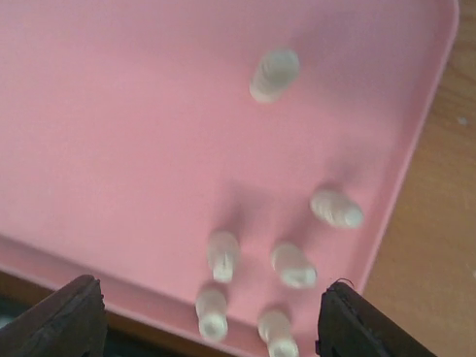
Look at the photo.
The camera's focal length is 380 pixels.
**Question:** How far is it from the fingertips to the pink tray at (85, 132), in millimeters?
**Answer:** 135 mm, roughly.

